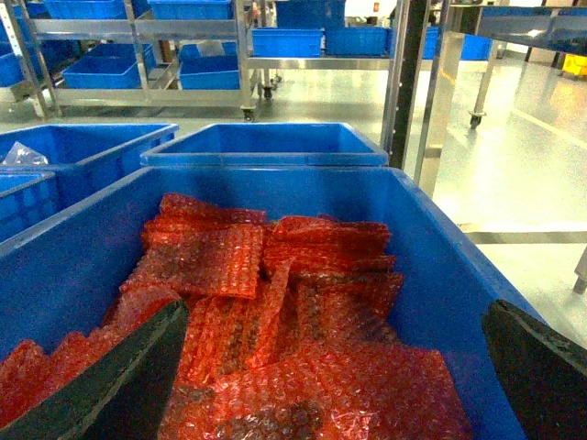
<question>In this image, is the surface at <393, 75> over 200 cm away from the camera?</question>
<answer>No</answer>
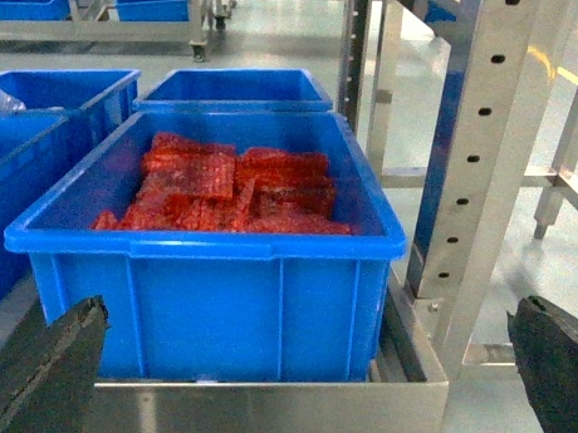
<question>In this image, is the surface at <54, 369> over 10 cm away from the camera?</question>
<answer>No</answer>
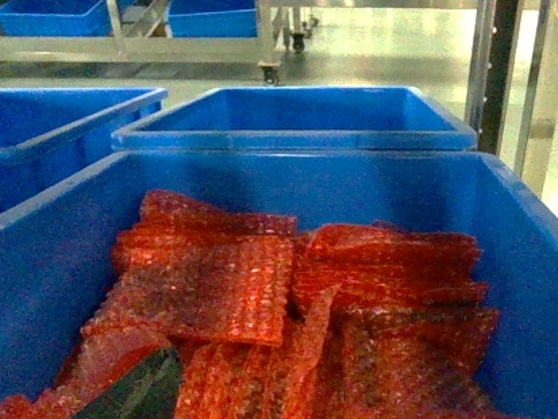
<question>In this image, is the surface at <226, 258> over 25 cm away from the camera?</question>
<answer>Yes</answer>
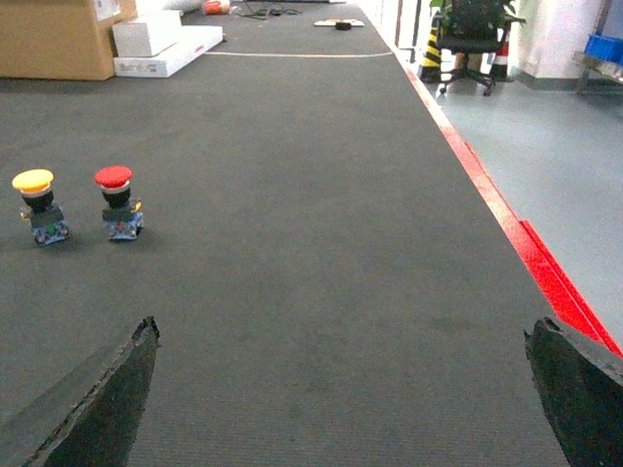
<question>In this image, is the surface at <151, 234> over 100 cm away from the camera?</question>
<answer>No</answer>
